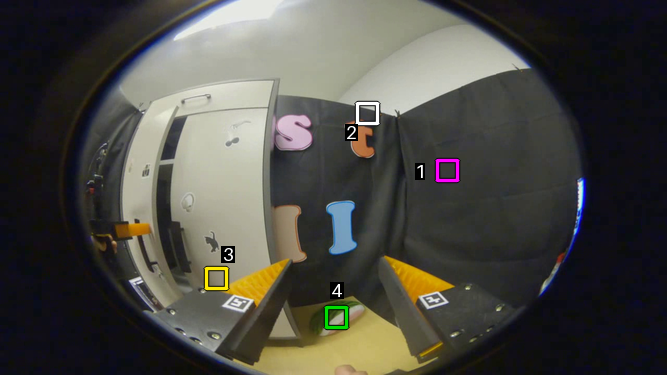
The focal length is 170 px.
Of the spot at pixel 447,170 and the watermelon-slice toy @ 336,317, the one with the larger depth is the spot at pixel 447,170.
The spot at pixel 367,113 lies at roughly 97.5 cm from the camera.
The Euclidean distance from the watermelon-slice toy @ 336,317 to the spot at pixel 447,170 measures 95.5 cm.
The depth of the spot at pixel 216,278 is 27.4 cm.
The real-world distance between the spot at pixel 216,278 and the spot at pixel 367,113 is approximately 118.6 cm.
